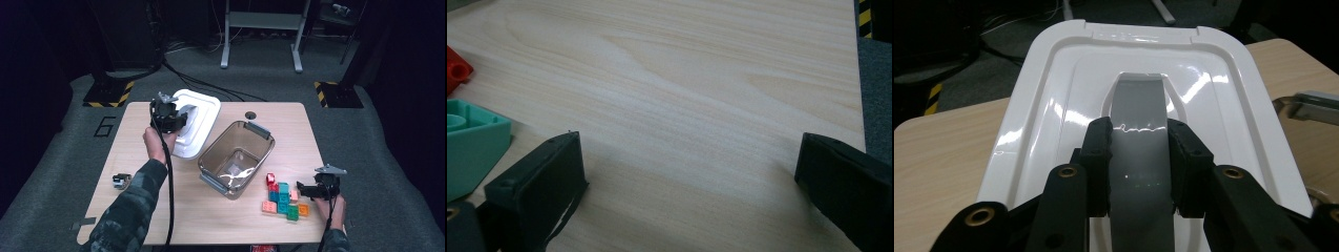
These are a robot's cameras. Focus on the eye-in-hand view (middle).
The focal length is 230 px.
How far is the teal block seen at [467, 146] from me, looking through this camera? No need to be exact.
85 mm
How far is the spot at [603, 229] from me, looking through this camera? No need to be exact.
89 mm
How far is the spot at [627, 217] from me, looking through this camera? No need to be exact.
91 mm
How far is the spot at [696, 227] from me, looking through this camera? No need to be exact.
89 mm
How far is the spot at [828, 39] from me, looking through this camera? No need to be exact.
136 mm
